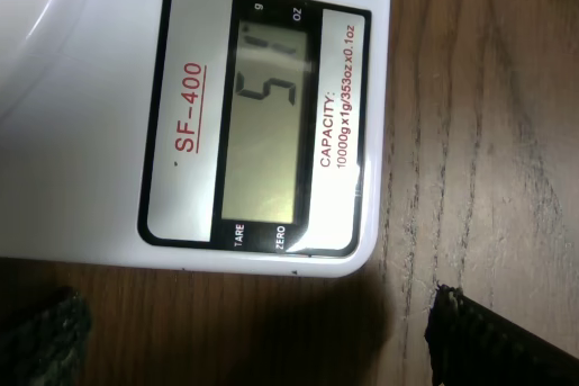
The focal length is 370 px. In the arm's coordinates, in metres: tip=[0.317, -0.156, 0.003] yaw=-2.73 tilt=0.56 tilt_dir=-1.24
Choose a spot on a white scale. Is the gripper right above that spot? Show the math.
White scale: pixel (143, 116)
Spot straight below the gripper: (257, 301)
Offset right in the picture ≈ -0.030 m
Offset up in the picture ≈ 0.049 m
Picture right, in the arm's axes = (cos(yaw), sin(yaw)) = (cos(-2.73), sin(-2.73)) = (-0.916, -0.400)
Picture up, in the arm's axes = (-sin(yaw), cos(yaw)) = (0.400, -0.916)
Move = offset right × picture right + offset up × picture up = -0.030 × (-0.916, -0.400) + 0.049 × (0.400, -0.916) = (0.047, -0.033) m
Target = tip + move = (0.317, -0.156) + (0.047, -0.033) = (0.364, -0.189) m
Distance to move = √(0.047² + (-0.033)²) = 0.057 m
Lined up (within 0.02 m)? 0.057 ≥ 0.02, so no
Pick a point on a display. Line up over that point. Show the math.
Display: pixel (271, 63)
Spot straight below the gripper: (257, 301)
Offset right in the picture ≈ 0.002 m
Offset up in the picture ≈ 0.066 m
Picture right, in the arm's axes = (cos(yaw), sin(yaw)) = (cos(-2.73), sin(-2.73)) = (-0.916, -0.400)
Picture up, in the arm's axes = (-sin(yaw), cos(yaw)) = (0.400, -0.916)
Move = offset right × picture right + offset up × picture up = 0.002 × (-0.916, -0.400) + 0.066 × (0.400, -0.916) = (0.025, -0.061) m
Target = tip + move = (0.317, -0.156) + (0.025, -0.061) = (0.342, -0.217) m
Distance to move = √(0.025² + (-0.061)²) = 0.066 m
Lined up before the move (within 0.02 m)? 0.066 ≥ 0.02, so no
